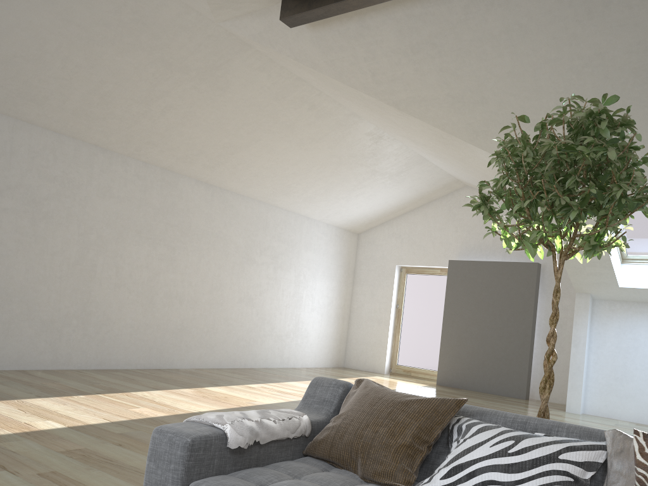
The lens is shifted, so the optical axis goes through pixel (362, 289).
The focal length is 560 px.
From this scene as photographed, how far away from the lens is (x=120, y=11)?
5098 mm

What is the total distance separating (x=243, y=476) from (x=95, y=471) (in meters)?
1.61

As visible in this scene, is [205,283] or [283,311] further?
[283,311]

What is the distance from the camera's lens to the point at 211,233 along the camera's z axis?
8508 mm

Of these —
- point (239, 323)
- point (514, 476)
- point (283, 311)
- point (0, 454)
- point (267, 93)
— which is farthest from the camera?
point (283, 311)

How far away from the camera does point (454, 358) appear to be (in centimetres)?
984

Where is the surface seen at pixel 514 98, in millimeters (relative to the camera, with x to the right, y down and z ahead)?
(1388, -1746, 5130)

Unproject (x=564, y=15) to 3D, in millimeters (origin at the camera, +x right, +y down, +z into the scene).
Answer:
(1516, -2064, 4230)

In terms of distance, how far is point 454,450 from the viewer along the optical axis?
1877 millimetres

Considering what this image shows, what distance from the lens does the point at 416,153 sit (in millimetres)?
8814

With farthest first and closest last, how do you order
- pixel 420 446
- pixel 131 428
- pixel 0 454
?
pixel 131 428
pixel 0 454
pixel 420 446

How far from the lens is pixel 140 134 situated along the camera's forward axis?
22.7 ft

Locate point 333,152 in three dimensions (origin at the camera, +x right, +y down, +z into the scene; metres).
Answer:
(-0.44, -2.02, 8.26)

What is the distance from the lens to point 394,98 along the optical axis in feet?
18.5

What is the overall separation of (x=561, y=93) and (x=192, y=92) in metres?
3.98

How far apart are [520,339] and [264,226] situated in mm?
4634

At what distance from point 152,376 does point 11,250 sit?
2.13 meters

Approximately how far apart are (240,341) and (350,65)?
5.12m

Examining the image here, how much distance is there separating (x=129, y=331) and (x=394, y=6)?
5.26 metres

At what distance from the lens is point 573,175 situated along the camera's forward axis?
2187 millimetres

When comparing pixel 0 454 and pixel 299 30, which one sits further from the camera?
pixel 299 30

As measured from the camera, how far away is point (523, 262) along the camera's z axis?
30.7 ft
